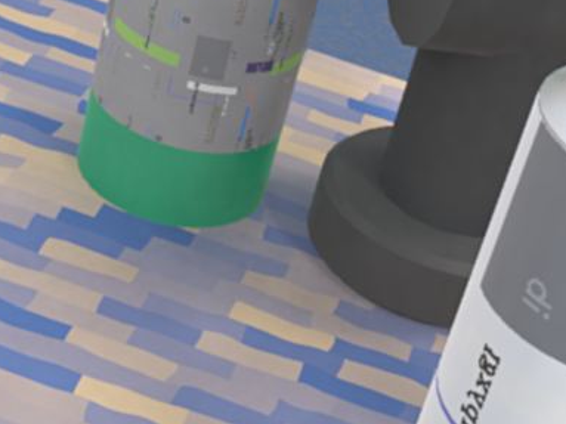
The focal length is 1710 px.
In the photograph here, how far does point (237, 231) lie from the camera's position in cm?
76.1

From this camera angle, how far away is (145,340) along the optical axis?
0.68m

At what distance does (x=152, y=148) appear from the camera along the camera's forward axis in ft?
2.40

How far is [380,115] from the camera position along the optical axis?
87.9 cm

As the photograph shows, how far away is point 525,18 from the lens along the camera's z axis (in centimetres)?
66.5

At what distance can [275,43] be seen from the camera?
28.05 inches

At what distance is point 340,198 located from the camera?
739 millimetres

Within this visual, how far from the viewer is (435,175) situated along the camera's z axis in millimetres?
724
